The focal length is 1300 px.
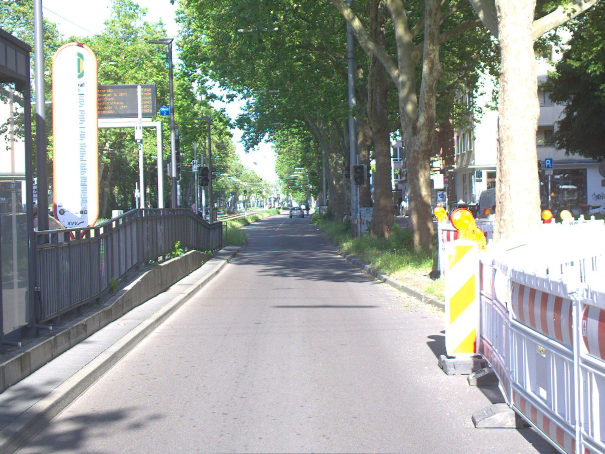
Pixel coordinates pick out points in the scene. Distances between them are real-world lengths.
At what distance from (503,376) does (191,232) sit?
1698 centimetres

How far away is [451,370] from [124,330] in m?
4.32

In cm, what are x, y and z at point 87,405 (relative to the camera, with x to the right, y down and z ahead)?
(-168, 138, 1011)

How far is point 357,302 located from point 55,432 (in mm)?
11978

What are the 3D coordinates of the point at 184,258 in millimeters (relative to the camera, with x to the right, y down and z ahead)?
(-2239, 594, 24579)

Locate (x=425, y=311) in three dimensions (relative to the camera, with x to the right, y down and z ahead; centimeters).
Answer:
(178, 122, 1879)

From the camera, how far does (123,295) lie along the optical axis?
1694 centimetres

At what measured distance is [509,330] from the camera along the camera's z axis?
1042 centimetres

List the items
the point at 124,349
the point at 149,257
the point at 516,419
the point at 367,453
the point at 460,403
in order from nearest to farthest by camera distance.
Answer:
the point at 367,453, the point at 516,419, the point at 460,403, the point at 124,349, the point at 149,257

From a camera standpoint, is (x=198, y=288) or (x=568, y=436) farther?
(x=198, y=288)

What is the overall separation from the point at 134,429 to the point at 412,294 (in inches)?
556

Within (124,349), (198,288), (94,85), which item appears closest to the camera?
(124,349)

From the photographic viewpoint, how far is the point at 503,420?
8752 mm

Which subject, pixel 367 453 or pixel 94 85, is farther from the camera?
pixel 94 85

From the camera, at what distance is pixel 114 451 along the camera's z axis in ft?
26.9

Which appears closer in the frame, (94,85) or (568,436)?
(568,436)

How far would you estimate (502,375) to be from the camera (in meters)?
10.9

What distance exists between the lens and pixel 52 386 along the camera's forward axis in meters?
10.4

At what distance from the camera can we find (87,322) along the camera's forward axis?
13656 mm

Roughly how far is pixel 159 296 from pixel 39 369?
9322 millimetres

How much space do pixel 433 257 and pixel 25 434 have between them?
66.2 feet

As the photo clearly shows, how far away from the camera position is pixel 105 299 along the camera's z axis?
16.1 meters

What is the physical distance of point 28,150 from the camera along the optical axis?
1157 centimetres
